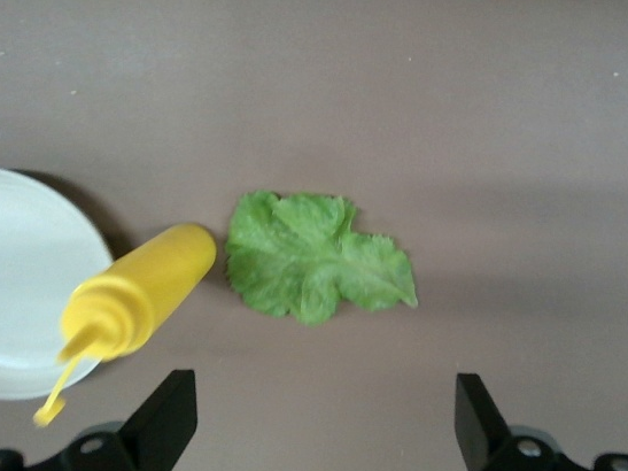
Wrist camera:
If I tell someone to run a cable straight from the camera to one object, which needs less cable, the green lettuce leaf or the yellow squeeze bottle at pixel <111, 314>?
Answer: the yellow squeeze bottle
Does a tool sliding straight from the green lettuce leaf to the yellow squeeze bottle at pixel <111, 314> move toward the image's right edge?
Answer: no
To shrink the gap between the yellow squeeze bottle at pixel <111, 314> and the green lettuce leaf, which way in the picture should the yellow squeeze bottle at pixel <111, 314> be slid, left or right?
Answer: right
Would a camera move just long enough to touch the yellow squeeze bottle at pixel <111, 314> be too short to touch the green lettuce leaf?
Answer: yes
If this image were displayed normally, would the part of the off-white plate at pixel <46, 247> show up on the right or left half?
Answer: left
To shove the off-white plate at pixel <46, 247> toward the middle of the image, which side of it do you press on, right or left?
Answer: left
